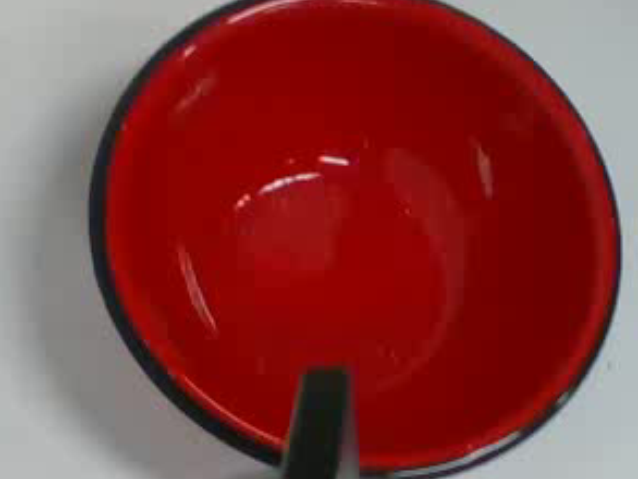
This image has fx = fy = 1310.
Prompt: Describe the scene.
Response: A shiny, empty red bowl with a dark rim sits on a plain, pale surface, seen from above. A dark, blurry finger or jaw, probably the gripper's, reaches in from the bottom edge.

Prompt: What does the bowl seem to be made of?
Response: It looks like enamel-coated metal, though glazed ceramic is possible.

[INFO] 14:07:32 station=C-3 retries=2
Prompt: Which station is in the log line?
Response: Station C-3

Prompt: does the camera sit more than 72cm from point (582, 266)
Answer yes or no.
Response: no

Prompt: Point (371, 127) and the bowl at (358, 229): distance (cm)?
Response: about 3.4cm

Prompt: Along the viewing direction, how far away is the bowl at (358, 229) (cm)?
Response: about 42.7cm

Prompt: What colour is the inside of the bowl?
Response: The inside of the bowl is red.

